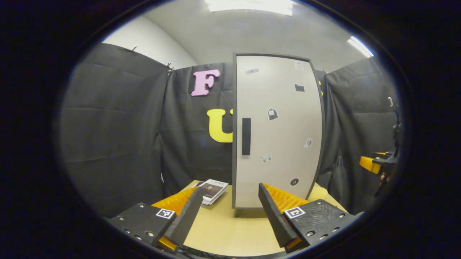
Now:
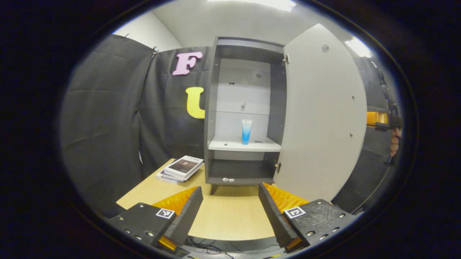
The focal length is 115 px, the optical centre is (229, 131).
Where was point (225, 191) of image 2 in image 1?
[250, 213]
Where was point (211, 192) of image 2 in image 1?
[235, 215]
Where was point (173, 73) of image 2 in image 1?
[192, 94]
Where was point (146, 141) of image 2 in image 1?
[167, 163]
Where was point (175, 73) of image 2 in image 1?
[194, 94]
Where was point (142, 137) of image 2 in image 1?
[164, 159]
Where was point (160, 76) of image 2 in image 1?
[179, 97]
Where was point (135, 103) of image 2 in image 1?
[155, 125]
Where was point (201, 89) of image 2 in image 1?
[223, 111]
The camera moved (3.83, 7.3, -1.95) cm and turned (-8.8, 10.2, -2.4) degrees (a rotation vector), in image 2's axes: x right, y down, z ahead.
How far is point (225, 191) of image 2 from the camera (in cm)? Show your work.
Same point in image 1: (250, 213)
Lens distortion: too large to triangulate
Depth ≈ 65.6 cm
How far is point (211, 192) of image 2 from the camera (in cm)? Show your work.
Same point in image 1: (235, 215)
Lens distortion: too large to triangulate
Depth ≈ 62.3 cm
